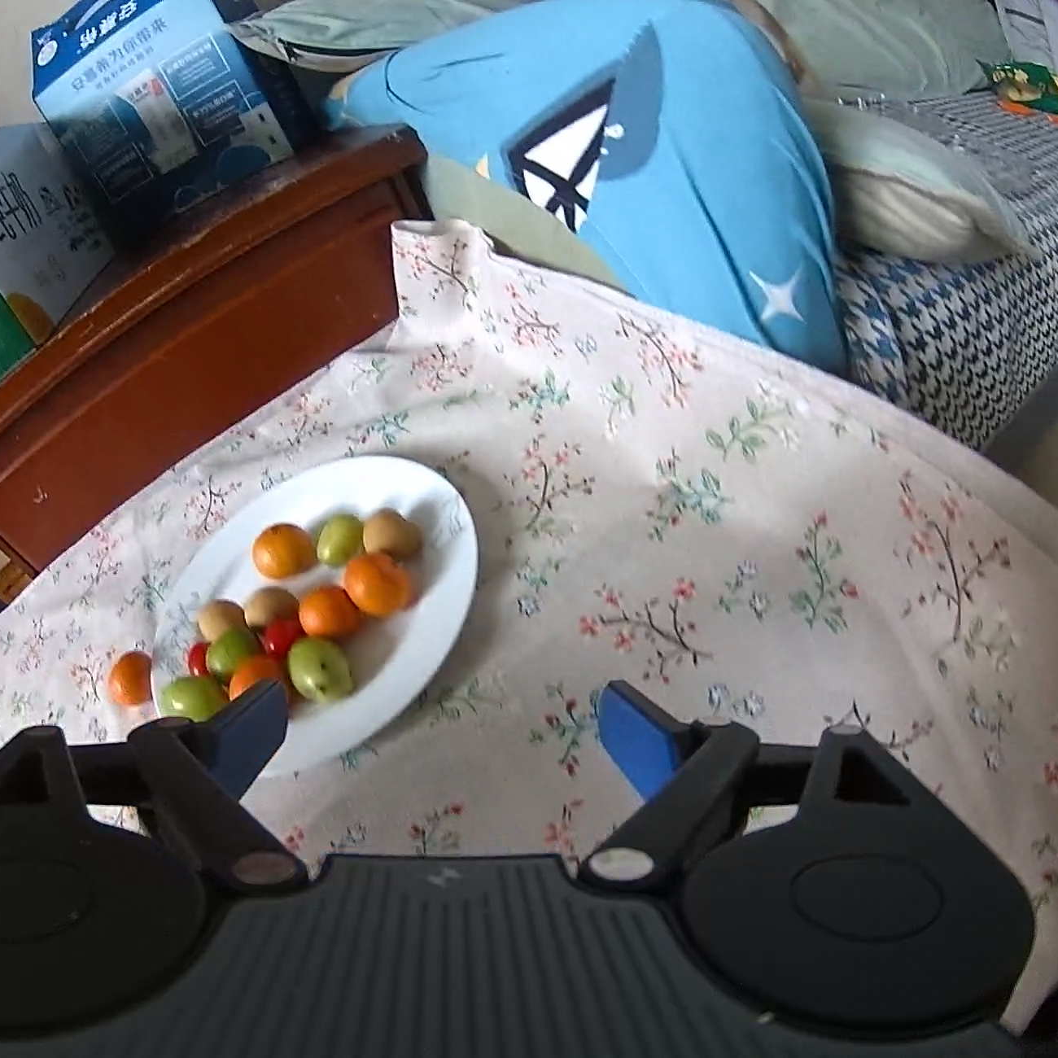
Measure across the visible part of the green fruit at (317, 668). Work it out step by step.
Physical size ≈ 3.1 cm
Opposite edges: (309, 637), (327, 701)
Apparent size = √((327 - 309)² + (701 - 637)²) = 66 px
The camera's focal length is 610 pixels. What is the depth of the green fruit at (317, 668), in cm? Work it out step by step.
Distance from the camera = focal length × physical size / apparent size = 610 × 3.1 / 66 = 28.7 cm
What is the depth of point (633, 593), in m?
0.262
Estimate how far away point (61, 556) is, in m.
0.463
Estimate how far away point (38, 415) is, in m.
0.385
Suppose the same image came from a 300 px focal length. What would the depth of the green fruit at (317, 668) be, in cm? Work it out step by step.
Distance from the camera = focal length × physical size / apparent size = 300 × 3.1 / 66 = 14.1 cm
